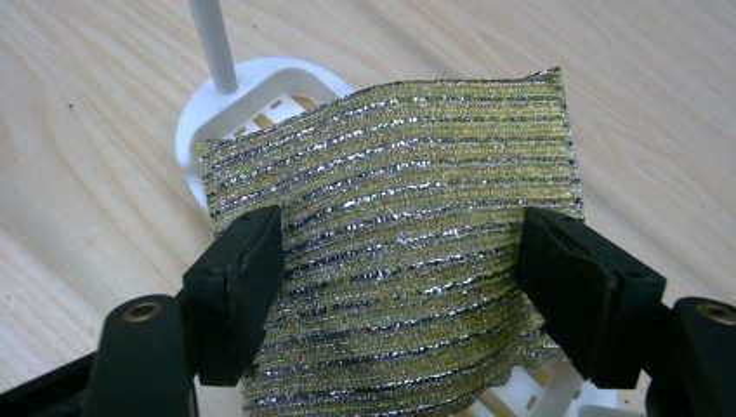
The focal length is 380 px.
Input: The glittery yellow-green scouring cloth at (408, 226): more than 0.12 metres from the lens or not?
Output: No
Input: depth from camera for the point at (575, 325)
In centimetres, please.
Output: It's roughly 7.2 centimetres from the lens.
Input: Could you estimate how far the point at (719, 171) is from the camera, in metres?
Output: Around 0.184 metres.
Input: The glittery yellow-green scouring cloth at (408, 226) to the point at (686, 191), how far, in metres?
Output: I'd say 0.160 metres.
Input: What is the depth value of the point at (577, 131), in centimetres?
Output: It's roughly 17.8 centimetres from the lens.
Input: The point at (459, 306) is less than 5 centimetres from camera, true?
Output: No
